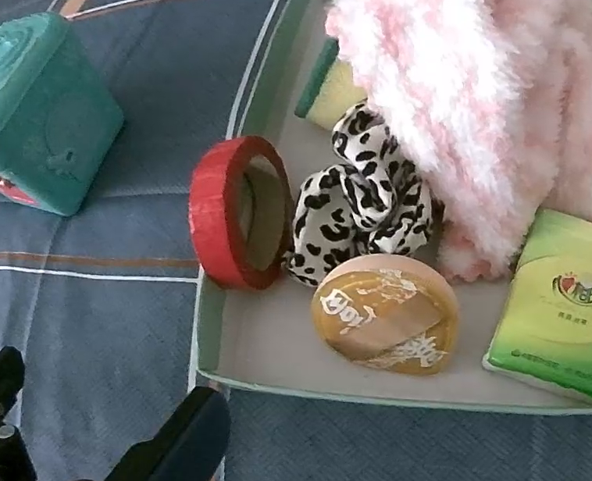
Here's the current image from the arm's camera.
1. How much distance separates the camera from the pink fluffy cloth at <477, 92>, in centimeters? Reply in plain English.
Seen from the camera, the pink fluffy cloth at <477, 92> lies at a depth of 12.5 centimeters.
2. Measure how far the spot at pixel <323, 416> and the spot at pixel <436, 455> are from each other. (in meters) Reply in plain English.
A string stretched from the spot at pixel <323, 416> to the spot at pixel <436, 455> would measure 0.045 meters.
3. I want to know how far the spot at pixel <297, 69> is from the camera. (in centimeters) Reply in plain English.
Along the camera's viewing axis, the spot at pixel <297, 69> is 24.1 centimeters out.
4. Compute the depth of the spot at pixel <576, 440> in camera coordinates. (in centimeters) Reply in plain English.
Seen from the camera, the spot at pixel <576, 440> lies at a depth of 14.6 centimeters.
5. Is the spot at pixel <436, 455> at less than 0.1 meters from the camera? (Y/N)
N
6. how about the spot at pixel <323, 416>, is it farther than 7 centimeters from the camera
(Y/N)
Y
